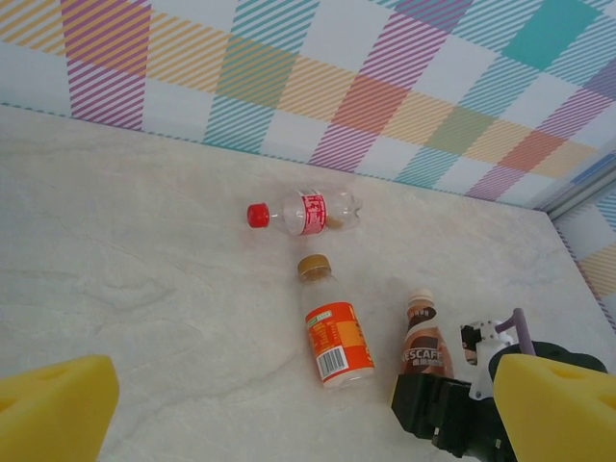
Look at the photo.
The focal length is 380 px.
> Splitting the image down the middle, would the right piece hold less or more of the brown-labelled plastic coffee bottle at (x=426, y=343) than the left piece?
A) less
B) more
B
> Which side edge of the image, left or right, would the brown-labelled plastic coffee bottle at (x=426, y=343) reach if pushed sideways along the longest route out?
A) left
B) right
A
